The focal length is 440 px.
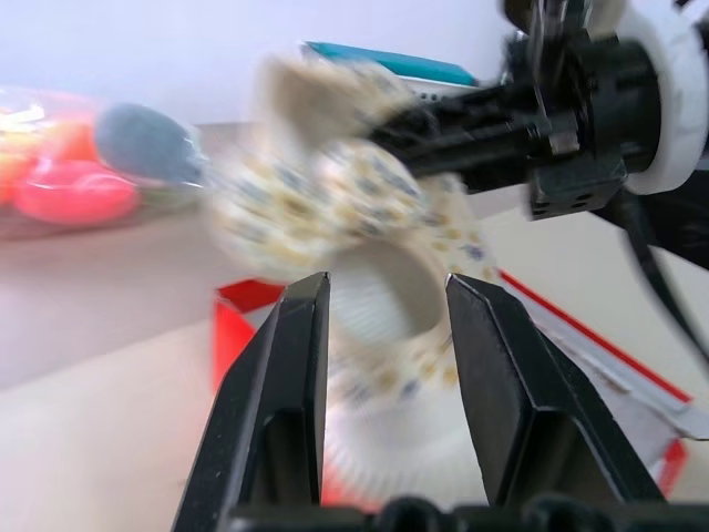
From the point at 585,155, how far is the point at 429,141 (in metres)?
0.055

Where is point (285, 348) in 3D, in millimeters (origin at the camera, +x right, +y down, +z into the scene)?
(-11, 13, 69)

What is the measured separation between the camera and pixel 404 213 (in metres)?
0.149

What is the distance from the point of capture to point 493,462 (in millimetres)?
70

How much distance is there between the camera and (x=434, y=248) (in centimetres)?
16.4

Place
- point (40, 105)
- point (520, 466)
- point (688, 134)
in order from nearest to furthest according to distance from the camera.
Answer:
1. point (520, 466)
2. point (688, 134)
3. point (40, 105)

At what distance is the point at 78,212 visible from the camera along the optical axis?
35.4 cm

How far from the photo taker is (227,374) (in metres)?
0.068

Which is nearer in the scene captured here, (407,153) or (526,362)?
(526,362)

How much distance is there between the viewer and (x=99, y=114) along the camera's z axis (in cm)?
32.5

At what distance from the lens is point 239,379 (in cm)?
6.6

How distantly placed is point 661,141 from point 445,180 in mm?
73

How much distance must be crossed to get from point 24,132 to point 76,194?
58 mm

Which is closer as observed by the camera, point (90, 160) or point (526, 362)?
point (526, 362)

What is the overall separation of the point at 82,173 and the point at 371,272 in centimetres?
29.9

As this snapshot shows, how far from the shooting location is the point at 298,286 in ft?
0.288

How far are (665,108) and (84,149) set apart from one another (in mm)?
370

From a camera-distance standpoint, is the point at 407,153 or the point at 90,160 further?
the point at 90,160

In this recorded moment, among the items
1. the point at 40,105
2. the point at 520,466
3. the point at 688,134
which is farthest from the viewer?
the point at 40,105

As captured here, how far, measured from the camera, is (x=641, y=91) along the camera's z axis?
0.140 m

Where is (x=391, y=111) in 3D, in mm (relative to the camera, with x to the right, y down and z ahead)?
(15, -60, 169)

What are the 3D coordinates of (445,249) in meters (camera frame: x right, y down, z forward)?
(0.035, -0.006, 0.165)

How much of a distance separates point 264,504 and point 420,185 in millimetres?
126
